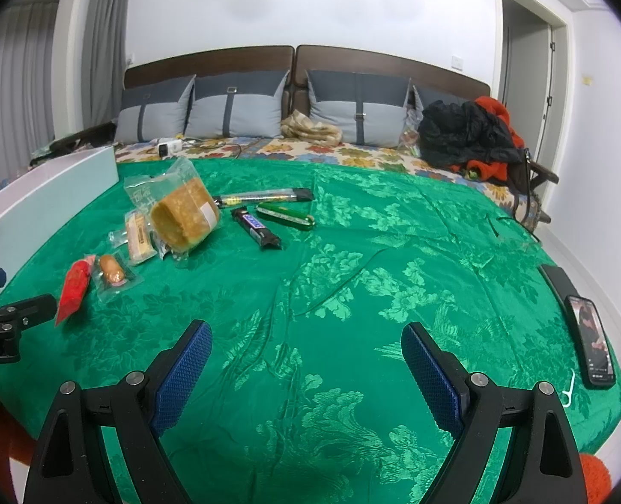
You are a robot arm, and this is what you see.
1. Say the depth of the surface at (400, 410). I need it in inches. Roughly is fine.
7 in
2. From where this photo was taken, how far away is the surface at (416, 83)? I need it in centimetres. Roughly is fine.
124 cm
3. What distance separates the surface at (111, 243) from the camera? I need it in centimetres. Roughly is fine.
32 cm
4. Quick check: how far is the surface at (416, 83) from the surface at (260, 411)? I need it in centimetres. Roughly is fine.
169 cm
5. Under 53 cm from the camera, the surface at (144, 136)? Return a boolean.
false
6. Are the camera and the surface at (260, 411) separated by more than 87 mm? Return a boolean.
true
